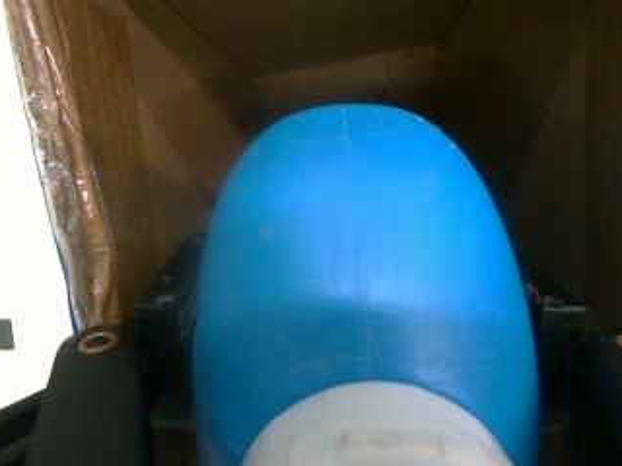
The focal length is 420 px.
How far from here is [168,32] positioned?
0.348 feet

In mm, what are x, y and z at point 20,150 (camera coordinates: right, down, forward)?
(-175, -50, 245)

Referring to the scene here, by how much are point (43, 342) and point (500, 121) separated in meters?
0.289

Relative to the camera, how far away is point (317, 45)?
17.3 cm

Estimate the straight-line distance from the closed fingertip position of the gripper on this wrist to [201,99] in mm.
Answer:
64

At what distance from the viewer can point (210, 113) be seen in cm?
13.4

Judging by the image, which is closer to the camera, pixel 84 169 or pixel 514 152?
pixel 84 169

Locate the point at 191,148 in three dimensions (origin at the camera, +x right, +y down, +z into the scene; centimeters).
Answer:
(-3.3, -2.3, 11.4)

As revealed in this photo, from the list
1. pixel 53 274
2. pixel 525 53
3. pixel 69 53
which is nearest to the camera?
pixel 69 53

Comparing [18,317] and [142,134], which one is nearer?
[142,134]

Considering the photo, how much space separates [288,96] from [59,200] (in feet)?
0.543

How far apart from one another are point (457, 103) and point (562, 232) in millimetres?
101

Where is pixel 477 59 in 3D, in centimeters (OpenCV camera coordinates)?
(5.8, -6.1, 14.9)

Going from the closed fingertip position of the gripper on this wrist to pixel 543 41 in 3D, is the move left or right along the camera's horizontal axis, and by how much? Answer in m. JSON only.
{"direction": "right", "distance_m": 0.048}

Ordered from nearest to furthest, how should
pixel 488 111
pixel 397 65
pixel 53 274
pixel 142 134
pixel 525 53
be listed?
pixel 142 134 → pixel 525 53 → pixel 488 111 → pixel 397 65 → pixel 53 274

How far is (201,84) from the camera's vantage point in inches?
5.06

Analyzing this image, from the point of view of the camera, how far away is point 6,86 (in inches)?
9.45

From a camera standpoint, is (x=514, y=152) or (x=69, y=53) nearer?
(x=69, y=53)

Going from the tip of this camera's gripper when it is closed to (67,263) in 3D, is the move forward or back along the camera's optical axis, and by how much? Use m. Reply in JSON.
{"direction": "back", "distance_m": 0.046}

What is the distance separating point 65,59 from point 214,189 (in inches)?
2.45

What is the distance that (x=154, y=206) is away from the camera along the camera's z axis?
0.290 feet

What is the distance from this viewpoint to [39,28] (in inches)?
2.37

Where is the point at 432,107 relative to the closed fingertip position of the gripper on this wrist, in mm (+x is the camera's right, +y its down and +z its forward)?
(53, -68, 95)

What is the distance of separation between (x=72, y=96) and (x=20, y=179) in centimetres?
23.2

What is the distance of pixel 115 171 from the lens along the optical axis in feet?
0.247

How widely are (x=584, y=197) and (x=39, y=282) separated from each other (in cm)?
28.8

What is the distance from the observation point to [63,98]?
0.206 feet
